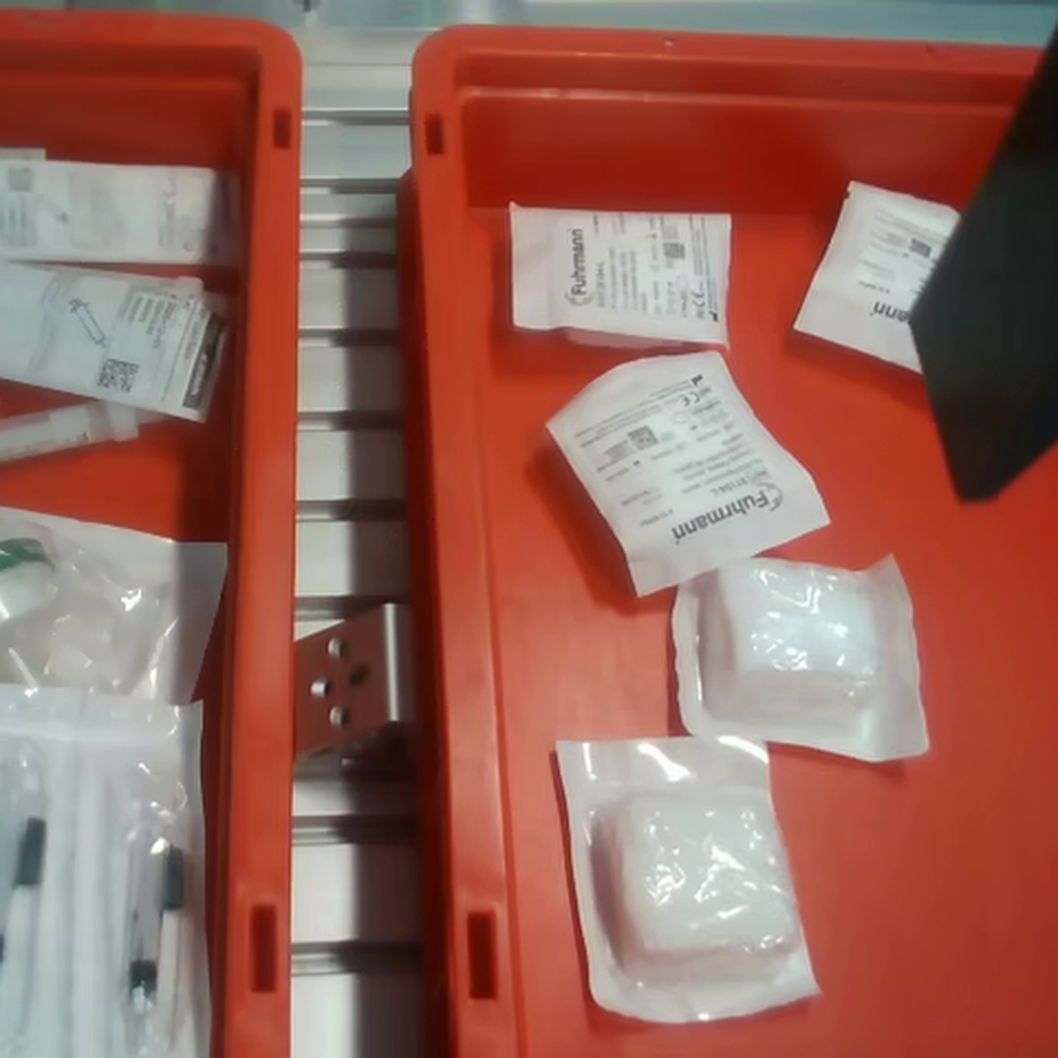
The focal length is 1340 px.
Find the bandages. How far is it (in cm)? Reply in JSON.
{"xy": [684, 468], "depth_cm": 47.2}
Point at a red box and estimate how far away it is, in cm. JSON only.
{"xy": [981, 772], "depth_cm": 45.3}
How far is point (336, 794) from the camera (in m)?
0.44
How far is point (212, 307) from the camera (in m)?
0.51
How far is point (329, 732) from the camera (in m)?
0.43
